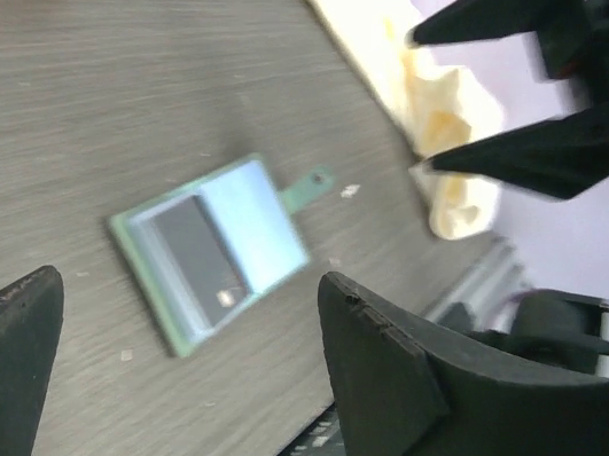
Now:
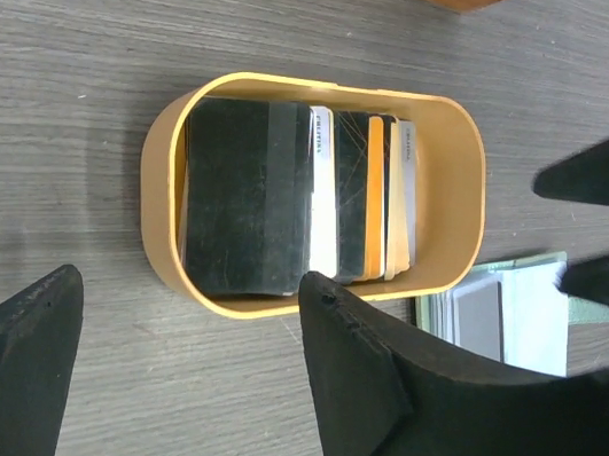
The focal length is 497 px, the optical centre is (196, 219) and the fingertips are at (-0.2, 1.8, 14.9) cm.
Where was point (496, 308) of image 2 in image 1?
[201, 219]
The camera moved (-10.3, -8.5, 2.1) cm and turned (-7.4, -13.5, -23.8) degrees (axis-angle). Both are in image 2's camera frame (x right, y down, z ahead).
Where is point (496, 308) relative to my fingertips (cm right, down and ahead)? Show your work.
In image 1: (201, 219)
Lens distortion: small
Without the rotation = (201, 219) rotated by (7.4, 13.5, 23.8) degrees = (331, 182)
Disparity in x = 331 - 496 = -165 px
Pixels from centre = 331 - 196 = 135 px
Depth = (focal length * move right - pixels from centre * move ahead) / disparity = (497 * (-10.3) - 135 * 2.1) / (-165) = (-5119.1 - 283.5) / (-165) = -5402.6 / (-165) = 32.7 cm
Right of the camera ≈ 19.9 cm
Down from the camera ≈ 5.9 cm
Offset = (right, down, depth) - fingertips = (19.9, 5.9, 32.7) - (-0.2, 1.8, 14.9) = (20.1, 4.1, 17.8) cm
Between the fingers? no
